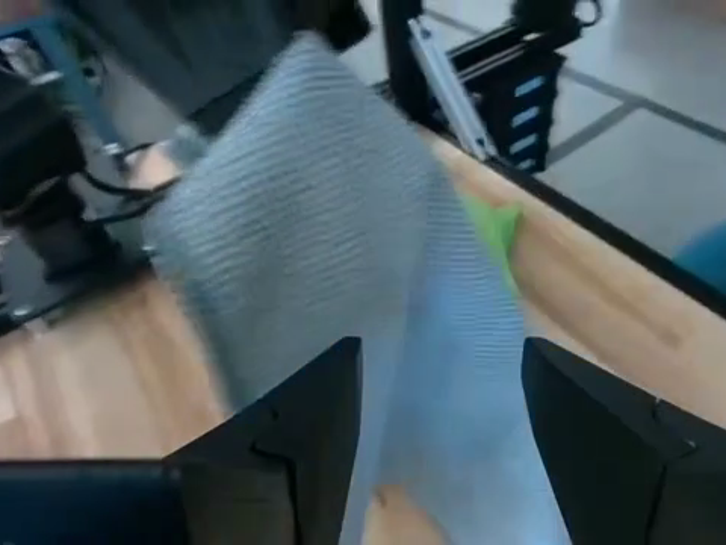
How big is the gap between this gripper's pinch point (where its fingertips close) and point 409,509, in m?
0.21

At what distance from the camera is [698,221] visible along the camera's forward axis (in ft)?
4.79

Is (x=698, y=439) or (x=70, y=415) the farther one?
(x=70, y=415)

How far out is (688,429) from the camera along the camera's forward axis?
6.1cm

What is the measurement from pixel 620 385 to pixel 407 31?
48.2 centimetres

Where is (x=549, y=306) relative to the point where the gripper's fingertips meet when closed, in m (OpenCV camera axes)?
(0.123, 0.006, 0.254)

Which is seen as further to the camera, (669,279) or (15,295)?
(15,295)

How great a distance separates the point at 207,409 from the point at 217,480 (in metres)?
0.33

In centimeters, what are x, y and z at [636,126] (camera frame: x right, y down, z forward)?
(106.6, -57.1, 182.3)

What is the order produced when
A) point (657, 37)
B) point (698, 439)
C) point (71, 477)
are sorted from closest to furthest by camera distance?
point (71, 477) → point (698, 439) → point (657, 37)

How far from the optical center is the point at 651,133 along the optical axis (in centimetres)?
177.4

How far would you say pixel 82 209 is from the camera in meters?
0.42

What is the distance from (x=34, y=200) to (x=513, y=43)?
53.8cm

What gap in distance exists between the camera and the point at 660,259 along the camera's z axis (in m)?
0.37

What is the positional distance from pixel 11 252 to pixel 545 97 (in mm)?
618

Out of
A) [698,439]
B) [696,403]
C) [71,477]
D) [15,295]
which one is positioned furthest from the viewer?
[15,295]

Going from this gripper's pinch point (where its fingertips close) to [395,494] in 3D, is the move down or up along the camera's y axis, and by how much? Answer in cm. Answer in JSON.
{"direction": "down", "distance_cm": 11.4}

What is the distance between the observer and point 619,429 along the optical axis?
65mm

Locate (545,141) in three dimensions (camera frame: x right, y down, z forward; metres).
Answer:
(0.264, -0.190, 0.690)

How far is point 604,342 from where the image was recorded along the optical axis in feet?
1.10

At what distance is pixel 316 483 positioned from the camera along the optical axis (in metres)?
0.07

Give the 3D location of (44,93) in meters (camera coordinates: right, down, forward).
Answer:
(-0.230, -0.130, 0.375)

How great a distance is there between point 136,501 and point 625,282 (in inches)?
15.64

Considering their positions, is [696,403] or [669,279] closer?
[696,403]

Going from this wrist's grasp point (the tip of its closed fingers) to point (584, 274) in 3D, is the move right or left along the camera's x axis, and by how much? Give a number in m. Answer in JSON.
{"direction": "right", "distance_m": 0.157}

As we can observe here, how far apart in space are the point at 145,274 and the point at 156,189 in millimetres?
80

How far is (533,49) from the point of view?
0.59 m
